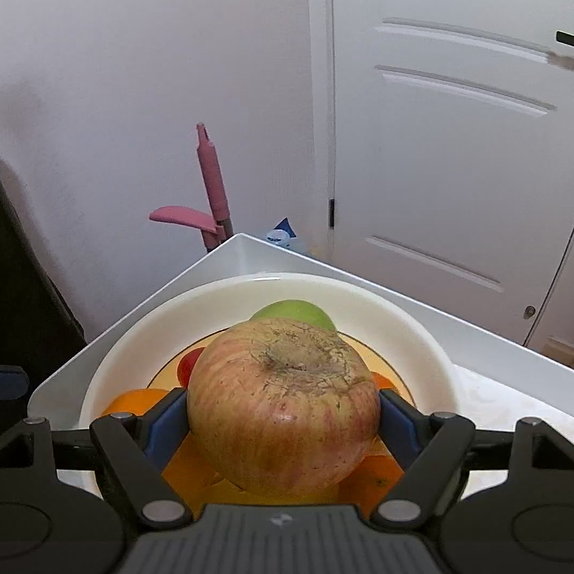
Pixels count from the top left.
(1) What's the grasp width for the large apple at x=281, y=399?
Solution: 58 mm.
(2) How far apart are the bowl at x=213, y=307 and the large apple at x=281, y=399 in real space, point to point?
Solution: 162 mm.
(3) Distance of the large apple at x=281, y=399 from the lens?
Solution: 109 mm.
